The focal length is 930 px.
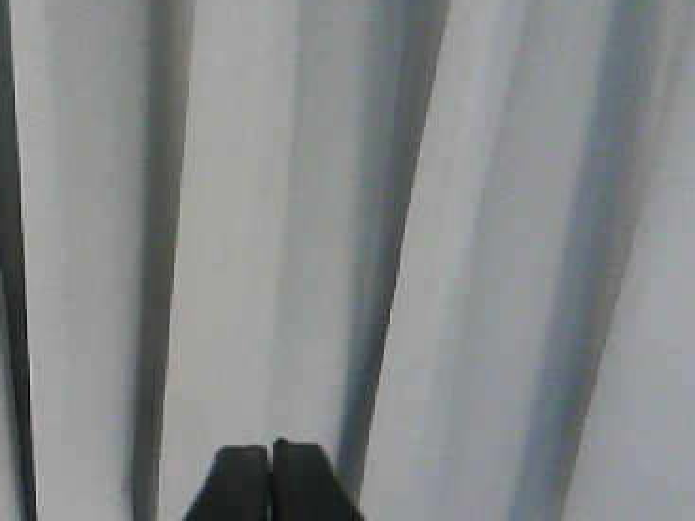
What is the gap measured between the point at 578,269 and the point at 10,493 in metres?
0.393

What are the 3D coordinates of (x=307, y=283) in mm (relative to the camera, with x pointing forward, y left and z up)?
(513, 22, -13)

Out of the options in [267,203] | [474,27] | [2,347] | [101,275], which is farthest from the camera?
[2,347]

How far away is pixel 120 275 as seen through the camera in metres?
0.535

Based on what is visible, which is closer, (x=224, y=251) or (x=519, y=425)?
(x=224, y=251)

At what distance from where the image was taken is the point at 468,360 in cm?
52.4

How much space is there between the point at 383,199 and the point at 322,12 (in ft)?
0.363

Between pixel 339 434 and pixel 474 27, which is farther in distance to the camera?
pixel 339 434

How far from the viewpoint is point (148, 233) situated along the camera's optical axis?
0.545m

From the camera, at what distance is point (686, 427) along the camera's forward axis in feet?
1.690

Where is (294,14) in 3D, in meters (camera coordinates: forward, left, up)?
(0.452, 0.026, 0.118)

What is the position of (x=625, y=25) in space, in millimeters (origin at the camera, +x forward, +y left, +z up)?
(481, -136, 116)

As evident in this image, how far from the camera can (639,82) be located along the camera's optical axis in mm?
491

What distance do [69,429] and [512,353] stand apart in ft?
0.889

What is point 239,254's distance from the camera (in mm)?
502

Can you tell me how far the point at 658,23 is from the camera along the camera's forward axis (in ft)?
1.574

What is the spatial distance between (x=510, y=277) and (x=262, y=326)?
137 mm

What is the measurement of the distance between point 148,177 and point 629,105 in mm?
262

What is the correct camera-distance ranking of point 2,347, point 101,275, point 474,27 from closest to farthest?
point 474,27
point 101,275
point 2,347

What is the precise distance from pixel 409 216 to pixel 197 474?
0.213 m

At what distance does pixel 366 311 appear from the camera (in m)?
0.545

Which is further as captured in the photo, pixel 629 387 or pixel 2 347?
pixel 2 347

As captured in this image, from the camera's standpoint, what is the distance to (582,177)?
504 millimetres
